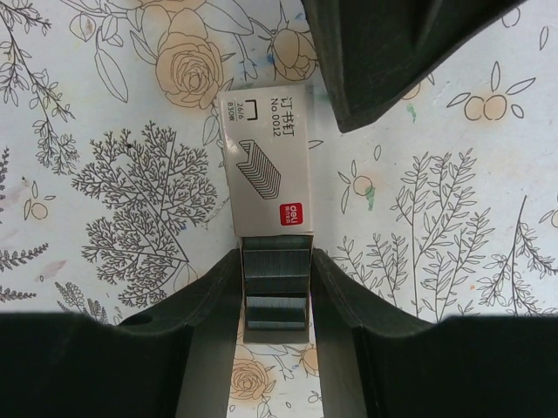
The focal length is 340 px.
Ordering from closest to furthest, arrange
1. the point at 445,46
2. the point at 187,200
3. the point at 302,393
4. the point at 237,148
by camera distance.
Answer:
the point at 445,46 → the point at 237,148 → the point at 187,200 → the point at 302,393

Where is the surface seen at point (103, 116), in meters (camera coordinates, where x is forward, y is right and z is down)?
(0.135, -0.070, -0.039)

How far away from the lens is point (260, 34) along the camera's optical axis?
0.412ft

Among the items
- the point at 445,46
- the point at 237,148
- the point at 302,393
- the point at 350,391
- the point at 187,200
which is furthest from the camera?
the point at 302,393

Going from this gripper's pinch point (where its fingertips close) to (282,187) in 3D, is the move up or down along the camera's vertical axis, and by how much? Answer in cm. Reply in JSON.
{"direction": "up", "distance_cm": 2.8}

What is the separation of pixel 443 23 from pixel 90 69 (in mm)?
123

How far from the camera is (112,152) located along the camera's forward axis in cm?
14.0

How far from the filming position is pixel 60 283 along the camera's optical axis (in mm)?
159

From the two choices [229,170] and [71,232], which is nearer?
[229,170]

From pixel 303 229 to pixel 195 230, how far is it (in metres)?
0.049

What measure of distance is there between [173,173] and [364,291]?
0.298 feet

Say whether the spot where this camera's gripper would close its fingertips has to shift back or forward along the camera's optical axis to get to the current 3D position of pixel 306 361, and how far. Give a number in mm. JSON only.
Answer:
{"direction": "forward", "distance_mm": 21}

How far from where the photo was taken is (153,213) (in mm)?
148

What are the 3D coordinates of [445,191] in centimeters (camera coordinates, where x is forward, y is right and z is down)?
(14.2, 6.9, -0.9)

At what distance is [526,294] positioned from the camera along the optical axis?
157mm

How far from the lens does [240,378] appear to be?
0.570ft

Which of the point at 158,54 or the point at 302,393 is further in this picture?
the point at 302,393

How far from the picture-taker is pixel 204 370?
7.3cm

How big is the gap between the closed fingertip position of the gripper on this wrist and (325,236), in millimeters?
23

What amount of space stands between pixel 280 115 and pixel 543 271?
0.138m

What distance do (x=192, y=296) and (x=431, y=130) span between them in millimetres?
109

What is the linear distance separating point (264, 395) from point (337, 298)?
11.5 cm

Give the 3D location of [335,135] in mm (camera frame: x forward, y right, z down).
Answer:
(136, 22, -31)

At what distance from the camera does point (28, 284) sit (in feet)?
0.523

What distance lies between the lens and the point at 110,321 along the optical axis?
165mm

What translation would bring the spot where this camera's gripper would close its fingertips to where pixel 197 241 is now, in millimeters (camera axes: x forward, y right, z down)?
(2, -35, -6)
